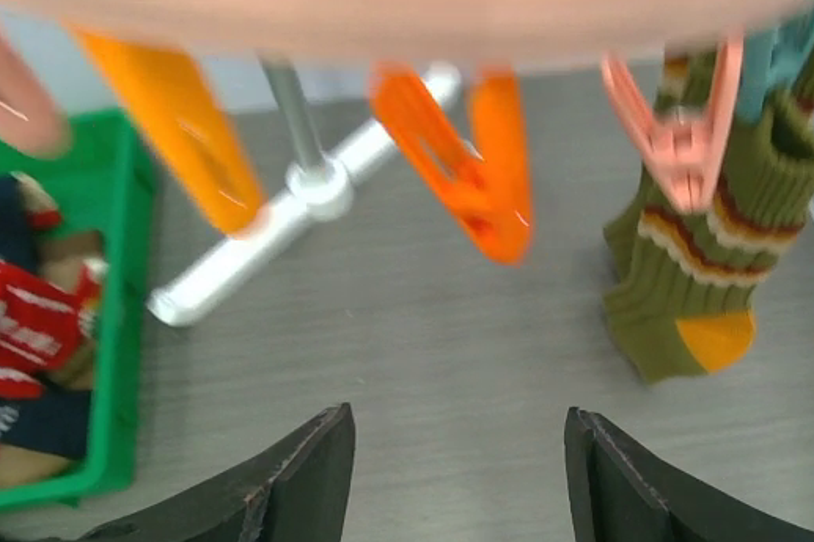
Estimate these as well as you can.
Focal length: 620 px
### Is the gripper's aim off the pink clip at pixel x=681, y=148 by no more than 40 mm? Yes or no?
no

### How far must the arm move sideways so the gripper is aligned with the teal clip at pixel x=778, y=51 (mm)? Just the number. Use signs: + is right.
+116

### How far forward is the teal clip at pixel x=778, y=51, measured from the fingertips along where the gripper points (mm)? Just the number.
149

